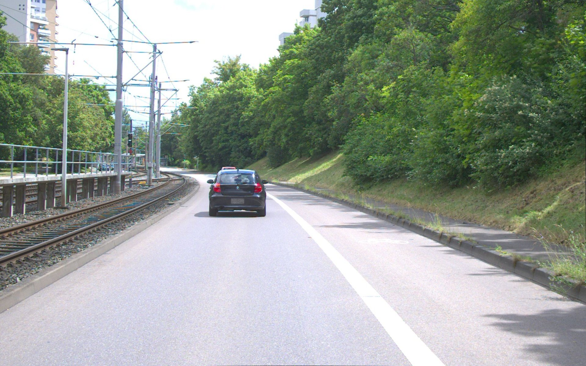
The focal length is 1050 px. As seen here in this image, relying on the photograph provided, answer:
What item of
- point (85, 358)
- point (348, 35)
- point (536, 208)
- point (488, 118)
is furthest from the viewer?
point (348, 35)

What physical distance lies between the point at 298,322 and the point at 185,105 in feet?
230

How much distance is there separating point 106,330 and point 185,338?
2.99 feet

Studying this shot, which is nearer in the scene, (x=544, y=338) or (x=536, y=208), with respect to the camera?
(x=544, y=338)

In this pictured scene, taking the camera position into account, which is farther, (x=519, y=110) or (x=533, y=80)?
(x=533, y=80)

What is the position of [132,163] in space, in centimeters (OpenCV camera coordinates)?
(-828, -82, 5450)

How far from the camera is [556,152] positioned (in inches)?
981

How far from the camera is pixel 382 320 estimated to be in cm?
1056

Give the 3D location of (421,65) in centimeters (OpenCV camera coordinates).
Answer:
(544, -474, 4371)

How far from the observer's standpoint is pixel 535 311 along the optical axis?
36.8 ft

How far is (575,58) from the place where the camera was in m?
27.3

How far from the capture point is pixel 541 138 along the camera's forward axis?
25421mm

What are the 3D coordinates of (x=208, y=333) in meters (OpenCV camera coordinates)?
(-0.75, 1.40, 9.56)

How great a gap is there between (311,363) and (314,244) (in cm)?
1216

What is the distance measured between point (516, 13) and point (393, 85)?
53.0ft

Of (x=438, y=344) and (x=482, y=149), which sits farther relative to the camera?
(x=482, y=149)

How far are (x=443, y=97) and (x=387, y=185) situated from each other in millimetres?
10351

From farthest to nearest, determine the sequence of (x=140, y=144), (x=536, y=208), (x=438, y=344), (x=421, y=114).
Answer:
(x=140, y=144) → (x=421, y=114) → (x=536, y=208) → (x=438, y=344)

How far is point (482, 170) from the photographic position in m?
31.1

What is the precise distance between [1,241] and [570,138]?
520 inches

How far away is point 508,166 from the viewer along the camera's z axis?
26.8m

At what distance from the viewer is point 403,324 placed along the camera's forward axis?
10155mm

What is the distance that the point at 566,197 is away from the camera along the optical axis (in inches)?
874
